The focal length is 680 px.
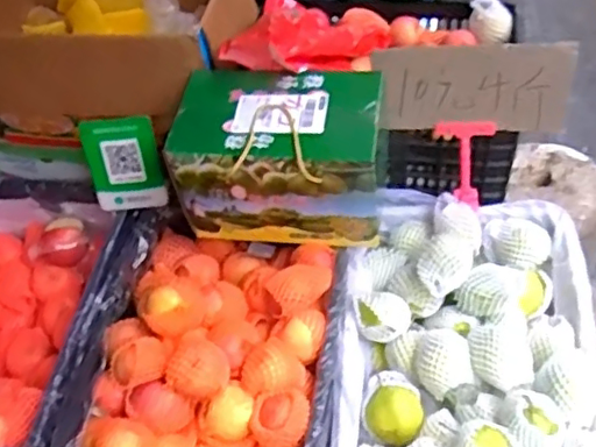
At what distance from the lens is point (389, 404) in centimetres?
91.3

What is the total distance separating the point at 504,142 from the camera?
1090mm

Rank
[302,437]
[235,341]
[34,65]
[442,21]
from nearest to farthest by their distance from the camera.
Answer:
[302,437] → [235,341] → [34,65] → [442,21]

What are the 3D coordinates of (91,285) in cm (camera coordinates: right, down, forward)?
(-32.3, 9.7, 106.2)

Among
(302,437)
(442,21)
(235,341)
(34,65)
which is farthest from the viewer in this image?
(442,21)

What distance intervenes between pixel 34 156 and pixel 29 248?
0.581ft

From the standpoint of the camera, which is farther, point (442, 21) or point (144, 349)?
point (442, 21)

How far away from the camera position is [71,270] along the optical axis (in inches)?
47.85

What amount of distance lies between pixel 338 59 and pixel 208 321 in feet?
1.573

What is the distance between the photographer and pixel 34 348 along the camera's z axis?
114.5cm

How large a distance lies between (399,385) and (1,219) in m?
0.822

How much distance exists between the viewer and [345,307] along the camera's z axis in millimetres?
1018

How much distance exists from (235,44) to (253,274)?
34.8 cm

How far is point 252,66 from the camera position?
3.430 feet

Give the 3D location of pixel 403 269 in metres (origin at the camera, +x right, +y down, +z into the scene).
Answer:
(0.163, 0.071, 1.060)

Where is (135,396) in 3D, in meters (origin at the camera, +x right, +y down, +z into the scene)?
(-0.224, 0.238, 0.934)

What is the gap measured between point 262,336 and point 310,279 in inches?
4.34

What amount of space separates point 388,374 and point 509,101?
42.7 cm

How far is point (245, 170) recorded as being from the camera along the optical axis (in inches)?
36.63

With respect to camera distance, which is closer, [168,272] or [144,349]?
[144,349]

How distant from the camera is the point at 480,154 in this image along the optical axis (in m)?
1.105

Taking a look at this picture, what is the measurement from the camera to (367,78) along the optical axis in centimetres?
100.7
